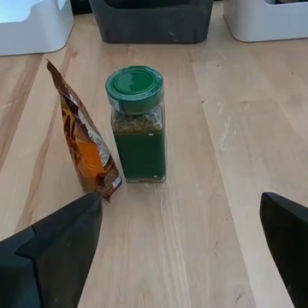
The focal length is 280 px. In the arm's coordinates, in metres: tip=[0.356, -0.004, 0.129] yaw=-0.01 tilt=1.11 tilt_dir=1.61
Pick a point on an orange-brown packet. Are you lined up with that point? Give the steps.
Orange-brown packet: pixel (84, 145)
Going straight down, the gripper lands at: (189, 300)
Offset right in the image ≈ -0.071 m
Offset up in the image ≈ 0.089 m
Image right, in the arm's axes = (cos(yaw), sin(yaw)) = (cos(-0.01), sin(-0.01)) = (1.000, -0.010)
Image up, in the arm's axes = (-sin(yaw), cos(yaw)) = (0.010, 1.000)
Move = offset right × image right + offset up × image up = -0.071 × (1.000, -0.010) + 0.089 × (0.010, 1.000) = (-0.070, 0.090) m
Target = tip + move = (0.356, -0.004) + (-0.070, 0.090) = (0.286, 0.086) m
Length of the move = √((-0.070)² + 0.090²) = 0.114 m
Lined up (within 0.02 m)? 0.114 ≥ 0.02, so no
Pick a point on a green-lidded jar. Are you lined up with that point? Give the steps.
Green-lidded jar: pixel (135, 124)
Going straight down, the gripper lands at: (189, 300)
Offset right in the image ≈ -0.032 m
Offset up in the image ≈ 0.106 m
Image right, in the arm's axes = (cos(yaw), sin(yaw)) = (cos(-0.01), sin(-0.01)) = (1.000, -0.010)
Image up, in the arm's axes = (-sin(yaw), cos(yaw)) = (0.010, 1.000)
Move = offset right × image right + offset up × image up = -0.032 × (1.000, -0.010) + 0.106 × (0.010, 1.000) = (-0.031, 0.106) m
Target = tip + move = (0.356, -0.004) + (-0.031, 0.106) = (0.325, 0.102) m
Length of the move = √((-0.031)² + 0.106²) = 0.110 m
Lined up (within 0.02 m)? 0.110 ≥ 0.02, so no
